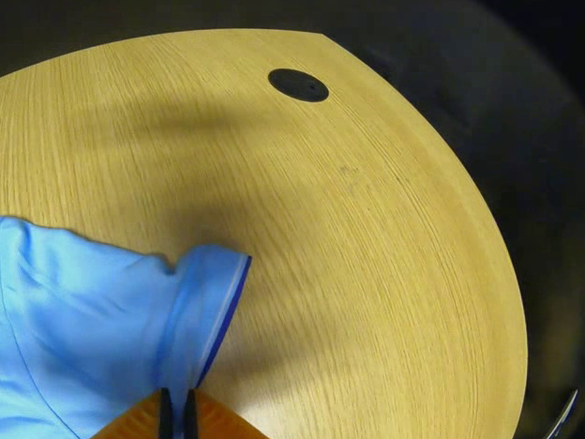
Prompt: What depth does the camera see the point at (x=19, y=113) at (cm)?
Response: About 14.6 centimeters.

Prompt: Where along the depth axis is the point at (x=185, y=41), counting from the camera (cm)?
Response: 23.5 centimeters, roughly.

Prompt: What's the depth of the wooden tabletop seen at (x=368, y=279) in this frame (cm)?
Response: Depth: 17.7 centimeters.

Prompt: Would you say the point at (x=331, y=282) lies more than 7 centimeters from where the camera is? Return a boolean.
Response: True

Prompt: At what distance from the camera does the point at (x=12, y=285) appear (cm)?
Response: Close to 10.1 centimeters.

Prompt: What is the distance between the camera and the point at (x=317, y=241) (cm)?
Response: I'd say 17.4 centimeters.

